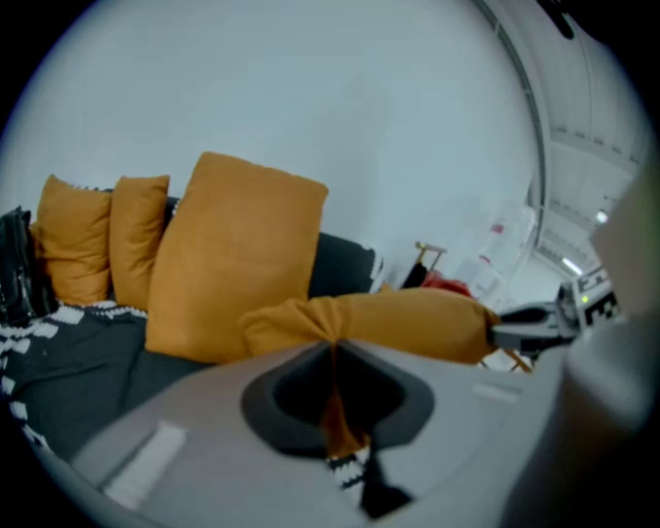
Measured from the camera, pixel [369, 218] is 23in away.
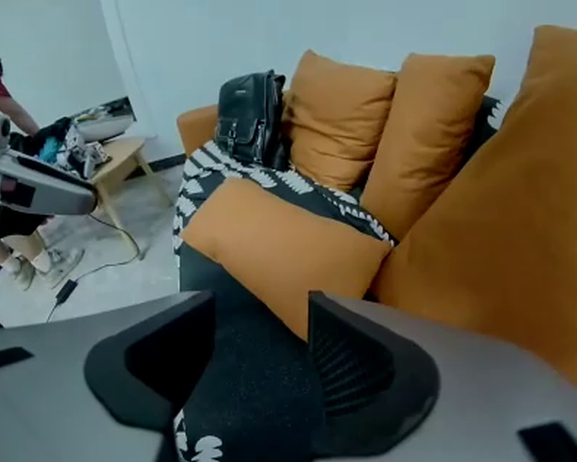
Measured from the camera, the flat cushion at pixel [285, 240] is 13in away.
